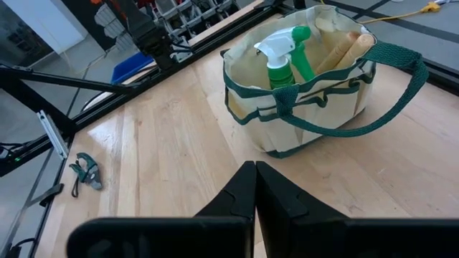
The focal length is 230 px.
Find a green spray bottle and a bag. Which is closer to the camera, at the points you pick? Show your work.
Green spray bottle: at (282, 45), depth ≈ 26.8 cm
Bag: at (295, 119), depth ≈ 24.3 cm
Compare the depths: 24.3 < 26.8
Closer: bag
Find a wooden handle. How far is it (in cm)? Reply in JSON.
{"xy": [338, 52], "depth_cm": 27.4}
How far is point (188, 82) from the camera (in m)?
0.630
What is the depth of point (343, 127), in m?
0.341
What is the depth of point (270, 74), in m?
0.309
